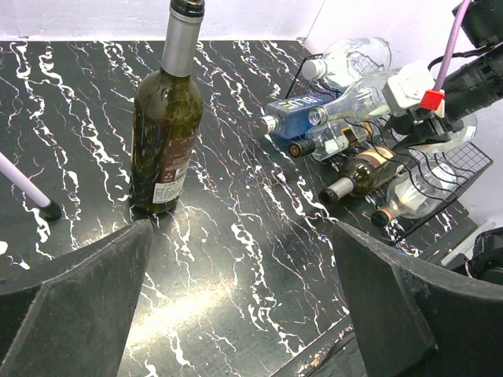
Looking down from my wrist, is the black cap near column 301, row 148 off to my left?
No.
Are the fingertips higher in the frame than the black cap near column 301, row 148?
No.
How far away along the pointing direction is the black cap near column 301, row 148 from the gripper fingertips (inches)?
12.7 inches.
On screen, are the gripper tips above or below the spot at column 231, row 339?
Above.
